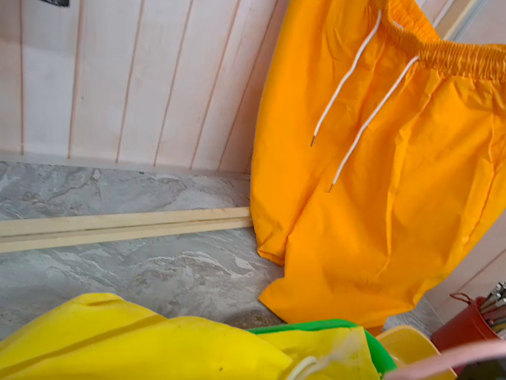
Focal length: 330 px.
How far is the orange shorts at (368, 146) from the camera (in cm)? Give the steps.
Actual size ~ 38.4 cm
Edges: (266, 84), (493, 223)
Size in pixels = sqrt((493 - 266)**2 + (223 - 84)**2) = 266 px
Depth = focal length * actual size / size in pixels = 330 * 38.4 / 266 = 47.6 cm
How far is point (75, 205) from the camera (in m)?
0.48
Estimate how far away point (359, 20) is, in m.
0.47
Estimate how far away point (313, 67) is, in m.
0.53
